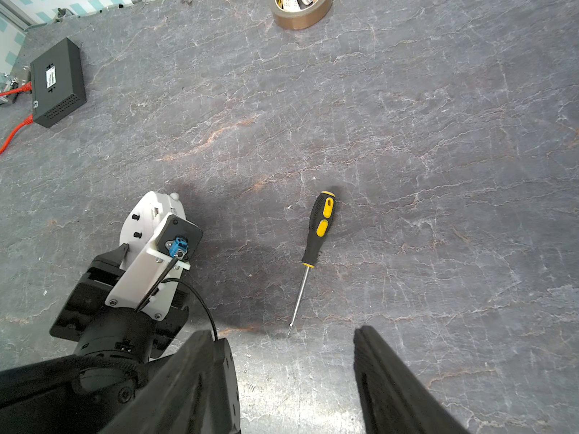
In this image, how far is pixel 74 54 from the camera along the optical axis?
0.485 m

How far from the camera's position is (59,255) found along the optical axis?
0.388m

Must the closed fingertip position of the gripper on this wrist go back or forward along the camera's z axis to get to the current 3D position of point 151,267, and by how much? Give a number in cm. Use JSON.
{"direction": "forward", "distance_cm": 13.1}

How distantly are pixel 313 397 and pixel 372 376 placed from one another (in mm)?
230

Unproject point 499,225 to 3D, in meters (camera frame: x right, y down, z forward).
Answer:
(0.219, 0.008, 0.261)

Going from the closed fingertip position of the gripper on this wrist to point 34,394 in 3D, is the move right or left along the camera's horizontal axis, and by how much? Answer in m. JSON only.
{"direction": "left", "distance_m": 0.133}

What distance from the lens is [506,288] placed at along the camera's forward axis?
248mm

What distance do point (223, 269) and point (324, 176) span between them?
0.173 metres

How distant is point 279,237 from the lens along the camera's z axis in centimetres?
31.1

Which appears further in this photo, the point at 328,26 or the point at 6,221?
the point at 6,221

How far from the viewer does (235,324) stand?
0.979 ft

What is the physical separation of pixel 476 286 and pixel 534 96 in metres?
0.215

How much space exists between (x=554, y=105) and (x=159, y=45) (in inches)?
23.73

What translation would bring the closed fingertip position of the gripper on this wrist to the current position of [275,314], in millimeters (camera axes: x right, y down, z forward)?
(-14, 59, 194)

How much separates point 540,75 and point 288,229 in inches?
13.29

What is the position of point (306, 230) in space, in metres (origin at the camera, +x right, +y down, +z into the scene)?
(0.021, 0.015, 0.305)

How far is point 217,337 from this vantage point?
27.0 centimetres

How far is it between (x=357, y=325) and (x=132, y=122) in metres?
0.467

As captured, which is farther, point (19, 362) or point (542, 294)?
point (19, 362)

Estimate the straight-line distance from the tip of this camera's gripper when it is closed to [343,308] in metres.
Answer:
0.195

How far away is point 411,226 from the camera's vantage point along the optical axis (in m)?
0.279

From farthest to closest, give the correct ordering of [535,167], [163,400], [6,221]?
[6,221] > [535,167] > [163,400]

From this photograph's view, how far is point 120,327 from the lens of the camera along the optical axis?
0.211 metres

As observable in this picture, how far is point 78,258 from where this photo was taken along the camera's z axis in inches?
14.86

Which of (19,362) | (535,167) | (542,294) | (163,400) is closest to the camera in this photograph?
(163,400)

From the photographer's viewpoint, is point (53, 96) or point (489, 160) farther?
point (53, 96)

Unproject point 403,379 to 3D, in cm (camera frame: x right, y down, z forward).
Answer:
(3.1, 4.1, 6.8)
